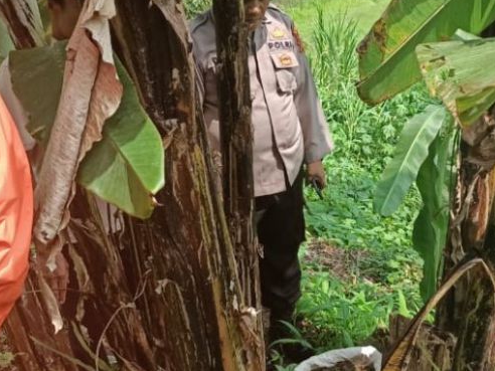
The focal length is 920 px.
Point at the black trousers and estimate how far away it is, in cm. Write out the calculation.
Pixel: (280, 252)
Edges: (278, 337), (301, 173)
Size in pixels = √((301 - 278)² + (337 - 173)²) = 166 px
True size ≈ 72.2 cm
Distance = focal length × true size / size in pixels = 920 × 72.2 / 166 = 400.1 cm
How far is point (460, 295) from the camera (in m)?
2.33
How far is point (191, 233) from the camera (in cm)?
215.9
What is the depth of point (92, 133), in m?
1.94
